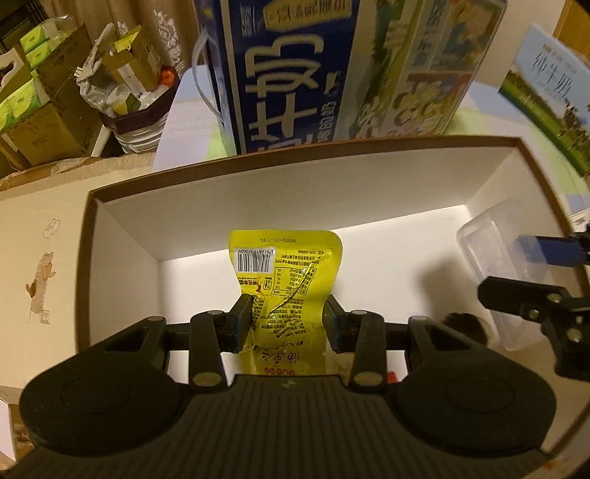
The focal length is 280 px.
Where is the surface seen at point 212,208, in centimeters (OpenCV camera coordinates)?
(-5.2, -1.7, 18.3)

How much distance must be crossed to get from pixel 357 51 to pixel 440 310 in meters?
0.233

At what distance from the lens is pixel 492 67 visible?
521mm

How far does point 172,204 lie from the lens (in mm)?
168

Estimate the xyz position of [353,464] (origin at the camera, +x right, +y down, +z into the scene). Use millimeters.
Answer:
(11, 41, 35)

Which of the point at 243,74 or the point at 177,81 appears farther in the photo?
the point at 177,81

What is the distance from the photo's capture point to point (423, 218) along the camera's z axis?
0.871 ft

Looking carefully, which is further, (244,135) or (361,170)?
(244,135)

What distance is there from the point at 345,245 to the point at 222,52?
0.191 metres

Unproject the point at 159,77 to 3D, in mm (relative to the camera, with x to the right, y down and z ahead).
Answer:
(-440, -530, 751)

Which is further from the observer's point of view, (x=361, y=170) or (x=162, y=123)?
(x=162, y=123)

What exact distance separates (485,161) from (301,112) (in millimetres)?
170

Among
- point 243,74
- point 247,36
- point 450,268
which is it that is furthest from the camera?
point 450,268

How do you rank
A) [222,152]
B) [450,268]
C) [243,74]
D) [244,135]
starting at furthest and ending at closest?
[222,152] > [450,268] > [244,135] > [243,74]

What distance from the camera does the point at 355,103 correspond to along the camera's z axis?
0.217m

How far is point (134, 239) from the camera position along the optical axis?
19.1 centimetres

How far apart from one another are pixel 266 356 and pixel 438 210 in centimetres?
23.9

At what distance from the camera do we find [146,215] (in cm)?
17.0

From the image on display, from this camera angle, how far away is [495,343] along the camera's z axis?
20.3 cm

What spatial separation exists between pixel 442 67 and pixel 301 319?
26.0 cm

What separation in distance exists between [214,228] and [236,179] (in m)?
0.061

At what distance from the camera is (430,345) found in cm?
6.9

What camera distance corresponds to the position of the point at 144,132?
76.9 cm
